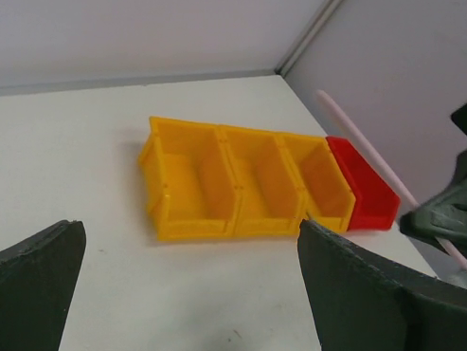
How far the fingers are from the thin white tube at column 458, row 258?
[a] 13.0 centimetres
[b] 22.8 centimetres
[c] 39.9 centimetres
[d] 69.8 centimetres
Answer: b
